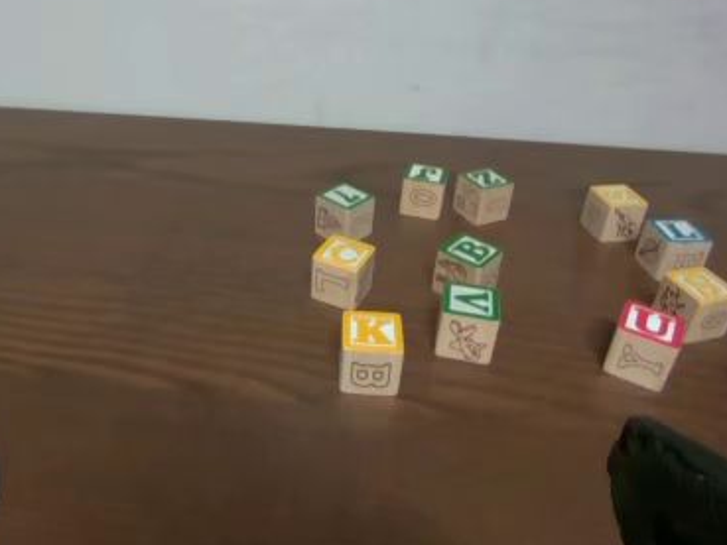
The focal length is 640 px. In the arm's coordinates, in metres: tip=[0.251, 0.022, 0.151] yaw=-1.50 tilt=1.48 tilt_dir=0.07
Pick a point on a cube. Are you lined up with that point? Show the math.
Cube: at (698, 296)
Going straight down, the gripper lands: below the image
Offset right in the image ~ 0.227 m
Offset up in the image ~ 0.220 m
Image right, in the arm's axes = (cos(yaw), sin(yaw)) = (cos(-1.50), sin(-1.50)) = (0.071, -0.997)
Image up, in the arm's axes = (-sin(yaw), cos(yaw)) = (0.997, 0.071)
Move = offset right * image right + offset up * image up = 0.227 * (0.071, -0.997) + 0.220 * (0.997, 0.071) = (0.235, -0.211) m
Target = tip + move = (0.251, 0.022) + (0.235, -0.211) = (0.486, -0.189) m
Distance to move = sqrt(0.235**2 + (-0.211)**2) = 0.316 m
Lined up (within 0.02 m)? 0.316 >= 0.02, so no
